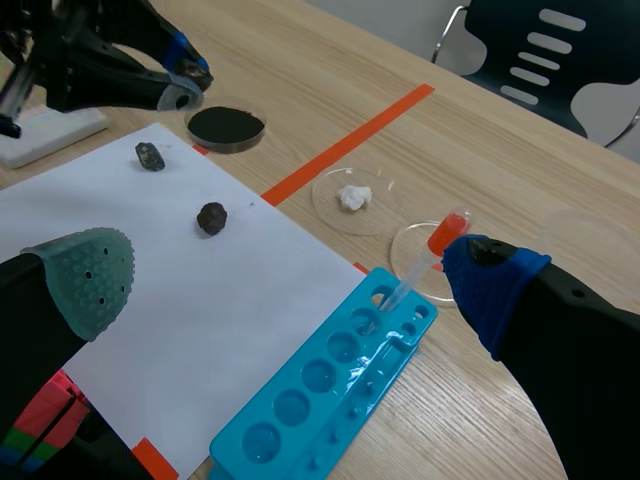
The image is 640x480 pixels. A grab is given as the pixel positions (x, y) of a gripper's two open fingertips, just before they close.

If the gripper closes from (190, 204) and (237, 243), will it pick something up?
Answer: Yes

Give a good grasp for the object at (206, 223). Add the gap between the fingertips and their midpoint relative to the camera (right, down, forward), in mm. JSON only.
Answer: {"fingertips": [[197, 210], [230, 234]], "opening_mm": 43, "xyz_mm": [-102, -14, 354]}

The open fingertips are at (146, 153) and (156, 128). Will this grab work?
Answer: No

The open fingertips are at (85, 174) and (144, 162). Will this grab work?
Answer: No

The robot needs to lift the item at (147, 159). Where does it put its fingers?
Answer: [[127, 180], [170, 143]]

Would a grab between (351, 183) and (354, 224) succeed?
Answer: Yes

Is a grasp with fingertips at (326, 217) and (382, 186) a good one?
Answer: Yes

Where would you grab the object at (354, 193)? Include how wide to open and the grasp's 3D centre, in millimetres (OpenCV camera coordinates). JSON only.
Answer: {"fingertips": [[347, 179], [362, 226]], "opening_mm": 63, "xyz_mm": [28, -36, 392]}

